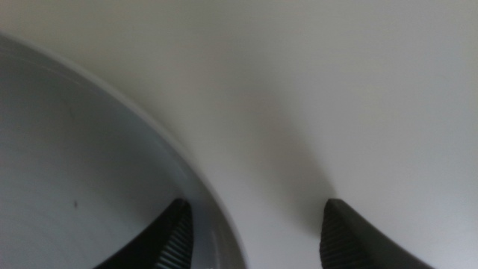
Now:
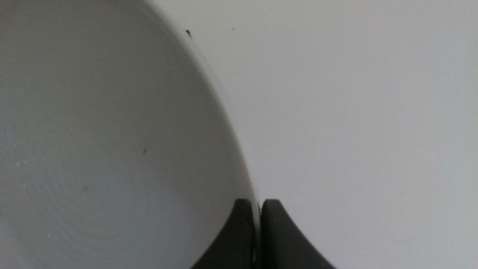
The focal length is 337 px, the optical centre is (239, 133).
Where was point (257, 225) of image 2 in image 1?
on the gripper
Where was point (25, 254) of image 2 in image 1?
out of view
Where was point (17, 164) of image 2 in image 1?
out of view
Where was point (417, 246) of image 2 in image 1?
out of view
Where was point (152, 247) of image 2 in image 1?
out of view
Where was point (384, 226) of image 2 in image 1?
out of view
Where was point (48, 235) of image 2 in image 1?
out of view
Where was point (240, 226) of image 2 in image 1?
on the gripper
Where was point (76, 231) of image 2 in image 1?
out of view
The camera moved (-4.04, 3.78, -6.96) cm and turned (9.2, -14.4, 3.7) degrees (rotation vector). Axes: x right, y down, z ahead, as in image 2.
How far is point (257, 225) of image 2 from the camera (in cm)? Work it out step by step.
In image 1: it moves with the camera, so can't triangulate
Depth ≈ 11.4 cm
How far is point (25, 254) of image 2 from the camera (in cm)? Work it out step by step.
In image 1: out of view, so can't triangulate
Depth ≈ 18.6 cm
